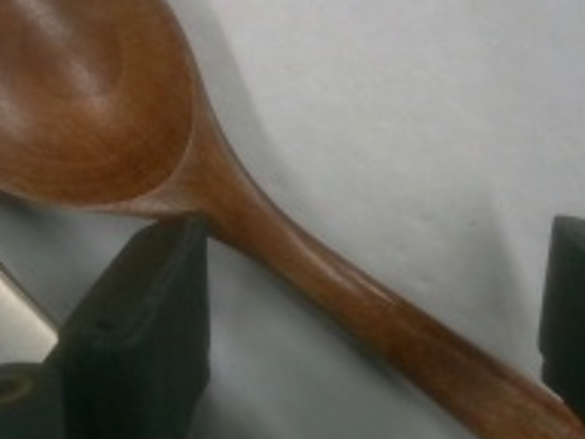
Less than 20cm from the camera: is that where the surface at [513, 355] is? Yes
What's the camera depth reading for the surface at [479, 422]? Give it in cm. About 11.4cm
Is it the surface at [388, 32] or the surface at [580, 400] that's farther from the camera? The surface at [388, 32]
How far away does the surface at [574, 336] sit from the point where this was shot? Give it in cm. About 8.6cm
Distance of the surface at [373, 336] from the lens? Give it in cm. About 11.1cm
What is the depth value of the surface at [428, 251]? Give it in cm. About 11.9cm
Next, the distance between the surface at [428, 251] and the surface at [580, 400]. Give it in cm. About 4.1cm
